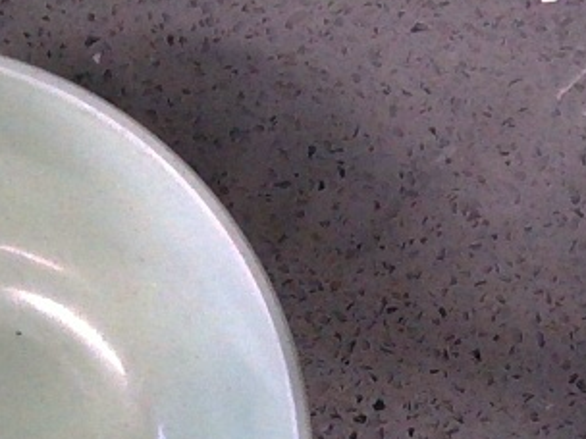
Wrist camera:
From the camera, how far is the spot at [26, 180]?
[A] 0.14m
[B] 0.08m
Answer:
[A]
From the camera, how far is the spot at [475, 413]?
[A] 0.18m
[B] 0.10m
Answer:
[A]
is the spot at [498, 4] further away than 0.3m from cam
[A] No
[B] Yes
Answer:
[A]
